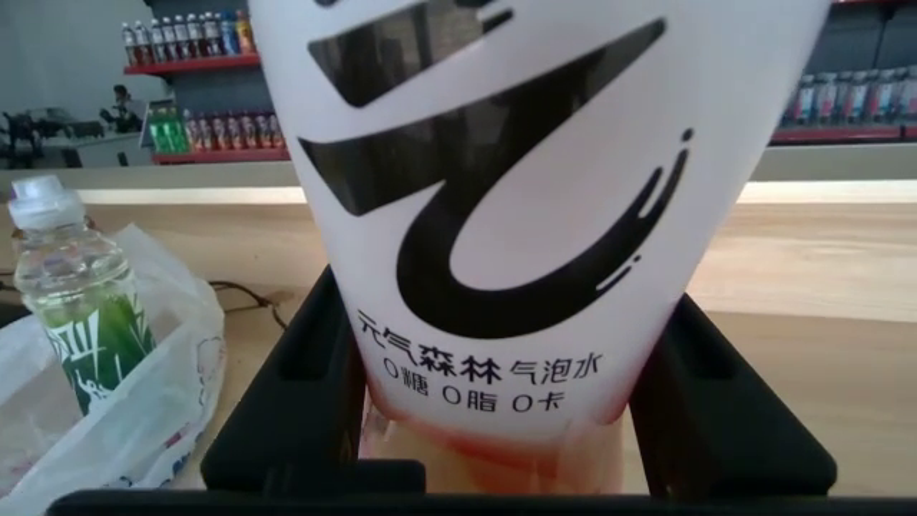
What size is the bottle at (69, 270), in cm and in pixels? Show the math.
Real size ≈ 16.1 cm
Opposite edges: (20, 179), (126, 376)
Size in the image = √((126 - 20)² + (376 - 179)²) = 224 px
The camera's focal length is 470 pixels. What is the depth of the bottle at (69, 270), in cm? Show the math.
Depth = focal length × real size / size in the image = 470 × 16.1 / 224 = 33.8 cm
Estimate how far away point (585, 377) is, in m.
0.07
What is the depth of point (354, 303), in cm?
7.5
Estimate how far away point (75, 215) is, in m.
0.34
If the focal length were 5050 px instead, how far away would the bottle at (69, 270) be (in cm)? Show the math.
Depth = focal length × real size / size in the image = 5050 × 16.1 / 224 = 363.0 cm
